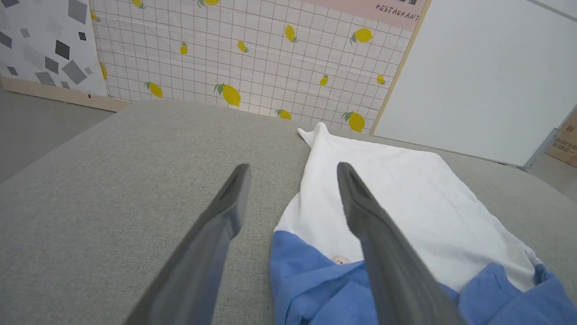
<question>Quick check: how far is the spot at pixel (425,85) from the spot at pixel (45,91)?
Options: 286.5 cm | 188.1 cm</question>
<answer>188.1 cm</answer>
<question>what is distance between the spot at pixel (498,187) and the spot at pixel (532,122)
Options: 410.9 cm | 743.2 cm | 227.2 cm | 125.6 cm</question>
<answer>125.6 cm</answer>
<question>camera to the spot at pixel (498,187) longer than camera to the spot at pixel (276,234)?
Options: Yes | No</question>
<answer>Yes</answer>
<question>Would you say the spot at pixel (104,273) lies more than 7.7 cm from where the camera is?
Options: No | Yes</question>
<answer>Yes</answer>
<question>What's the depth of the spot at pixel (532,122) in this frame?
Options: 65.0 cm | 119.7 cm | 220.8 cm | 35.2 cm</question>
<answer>119.7 cm</answer>
